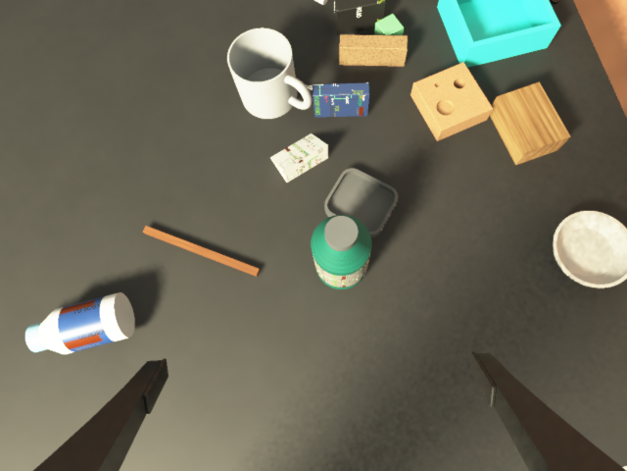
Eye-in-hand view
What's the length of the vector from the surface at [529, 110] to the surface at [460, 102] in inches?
3 in
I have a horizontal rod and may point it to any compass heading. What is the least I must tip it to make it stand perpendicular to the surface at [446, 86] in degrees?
90 deg
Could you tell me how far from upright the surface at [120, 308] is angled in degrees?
0 deg
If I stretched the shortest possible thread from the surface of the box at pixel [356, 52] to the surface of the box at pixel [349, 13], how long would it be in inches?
1 in
